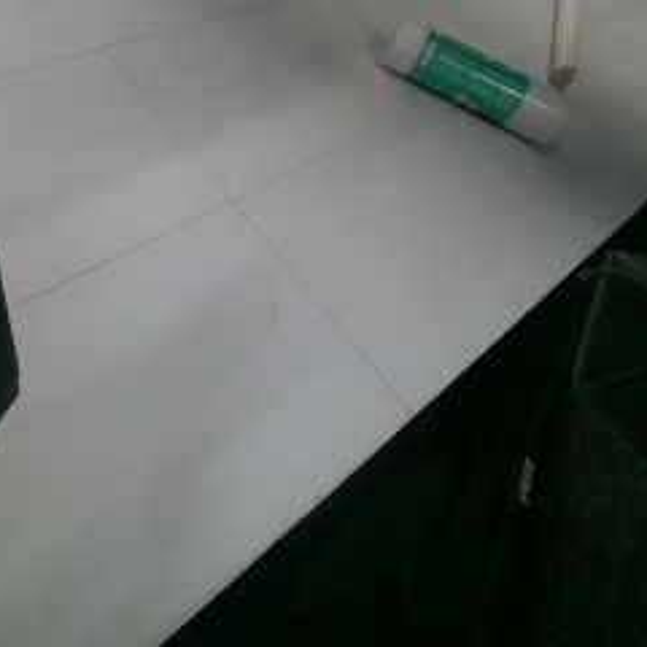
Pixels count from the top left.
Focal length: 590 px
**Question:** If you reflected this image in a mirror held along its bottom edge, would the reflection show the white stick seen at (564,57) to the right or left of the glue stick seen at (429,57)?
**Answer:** right

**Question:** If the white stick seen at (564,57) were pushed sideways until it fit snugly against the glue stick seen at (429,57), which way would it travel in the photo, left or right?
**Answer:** left

